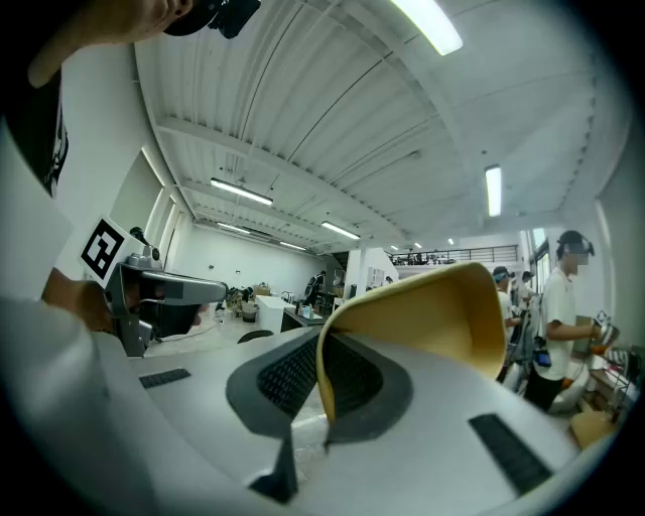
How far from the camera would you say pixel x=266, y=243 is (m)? 5.851 m
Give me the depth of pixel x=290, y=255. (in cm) 618.1 cm
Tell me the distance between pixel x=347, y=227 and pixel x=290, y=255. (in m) 2.938 m
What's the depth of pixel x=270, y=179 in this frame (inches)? 98.9 in
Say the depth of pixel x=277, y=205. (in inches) 136.8 in
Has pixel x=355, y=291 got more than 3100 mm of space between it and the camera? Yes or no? Yes
